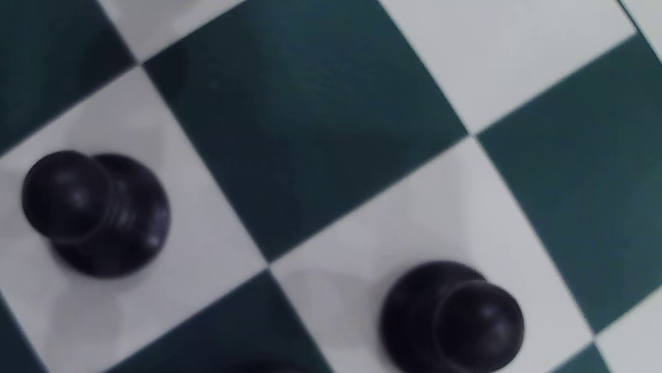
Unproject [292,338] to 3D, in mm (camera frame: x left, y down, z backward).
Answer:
(6, 22, -127)

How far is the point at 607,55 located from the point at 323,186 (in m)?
0.052

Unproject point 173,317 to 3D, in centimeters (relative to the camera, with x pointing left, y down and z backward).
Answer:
(2.3, 1.9, -12.7)

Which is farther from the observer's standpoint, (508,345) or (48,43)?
(48,43)

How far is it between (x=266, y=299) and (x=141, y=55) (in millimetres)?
43

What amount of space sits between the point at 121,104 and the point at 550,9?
0.232 feet

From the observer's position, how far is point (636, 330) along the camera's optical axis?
0.129 metres

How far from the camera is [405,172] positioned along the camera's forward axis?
0.428 ft

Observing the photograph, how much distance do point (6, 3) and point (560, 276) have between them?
0.099 m

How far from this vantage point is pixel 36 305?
126mm

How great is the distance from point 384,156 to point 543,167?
2.5 cm

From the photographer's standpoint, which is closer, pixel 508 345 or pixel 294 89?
pixel 508 345

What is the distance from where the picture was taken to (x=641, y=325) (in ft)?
0.424

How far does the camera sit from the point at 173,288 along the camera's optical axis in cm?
12.7

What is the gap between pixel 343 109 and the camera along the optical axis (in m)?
0.131

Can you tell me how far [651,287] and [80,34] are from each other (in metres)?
0.100

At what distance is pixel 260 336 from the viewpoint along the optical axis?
4.99 inches

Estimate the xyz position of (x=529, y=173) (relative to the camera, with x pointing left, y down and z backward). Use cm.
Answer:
(-3.1, -0.2, -13.1)

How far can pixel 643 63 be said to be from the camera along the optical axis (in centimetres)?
13.4

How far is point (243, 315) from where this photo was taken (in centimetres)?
12.7
